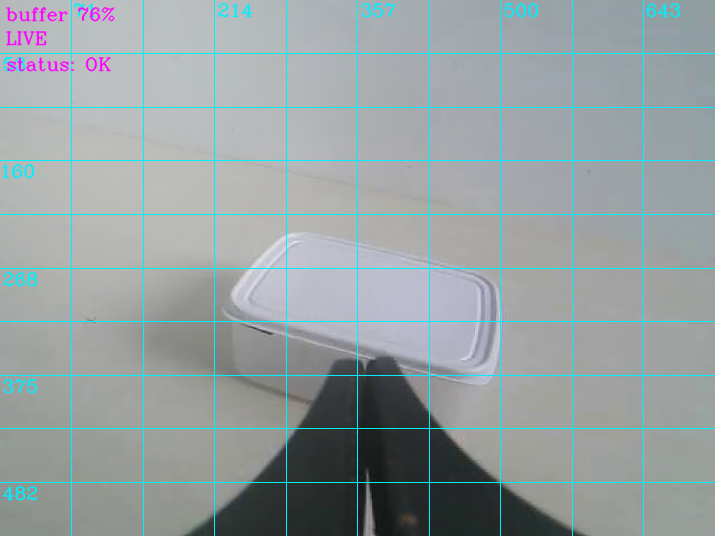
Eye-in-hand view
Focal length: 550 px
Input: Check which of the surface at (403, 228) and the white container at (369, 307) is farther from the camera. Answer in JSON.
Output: {"result": "surface at (403, 228)"}
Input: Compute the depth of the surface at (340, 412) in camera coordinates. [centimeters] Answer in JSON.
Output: {"result_cm": 9.2}
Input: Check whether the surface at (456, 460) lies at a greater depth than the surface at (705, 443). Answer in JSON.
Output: {"result": false}
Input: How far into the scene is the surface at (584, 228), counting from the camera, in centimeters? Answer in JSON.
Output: {"result_cm": 68.1}
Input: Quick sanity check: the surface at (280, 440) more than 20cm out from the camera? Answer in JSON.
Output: {"result": true}
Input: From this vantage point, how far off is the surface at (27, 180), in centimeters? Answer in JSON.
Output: {"result_cm": 62.9}
